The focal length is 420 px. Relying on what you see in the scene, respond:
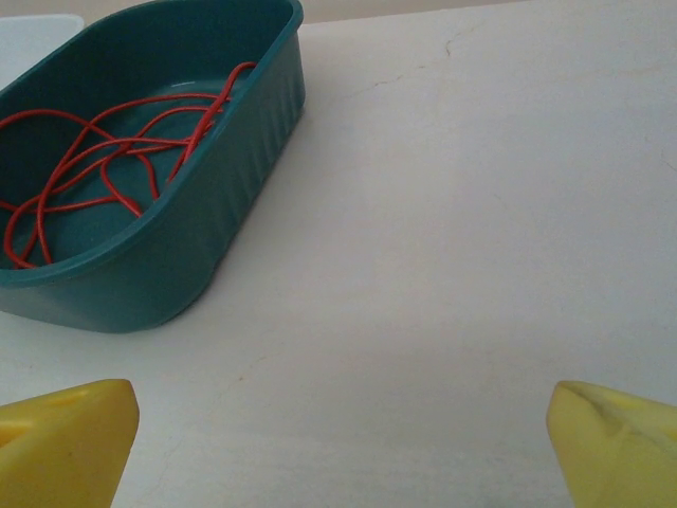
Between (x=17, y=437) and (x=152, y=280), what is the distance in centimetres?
10.4

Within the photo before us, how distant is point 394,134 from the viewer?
26.6cm

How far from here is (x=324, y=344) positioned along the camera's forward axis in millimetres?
181

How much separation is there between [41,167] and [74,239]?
59mm

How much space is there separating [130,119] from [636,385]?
0.349 metres

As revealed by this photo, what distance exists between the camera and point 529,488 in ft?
0.447

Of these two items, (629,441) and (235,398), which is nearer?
(629,441)

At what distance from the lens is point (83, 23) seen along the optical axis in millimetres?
314

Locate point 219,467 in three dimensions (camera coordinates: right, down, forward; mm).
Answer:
(-44, 81, 156)

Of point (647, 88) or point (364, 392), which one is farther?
point (647, 88)

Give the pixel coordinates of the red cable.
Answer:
(106, 159)

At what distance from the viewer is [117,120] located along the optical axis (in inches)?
12.18

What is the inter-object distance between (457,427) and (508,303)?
0.192 ft

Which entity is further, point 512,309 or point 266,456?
point 512,309

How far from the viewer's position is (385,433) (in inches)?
6.07

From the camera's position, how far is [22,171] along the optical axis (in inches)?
9.89

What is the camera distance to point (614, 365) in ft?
0.513

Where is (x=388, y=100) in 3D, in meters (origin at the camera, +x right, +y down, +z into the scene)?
(0.037, -0.108, 0.291)
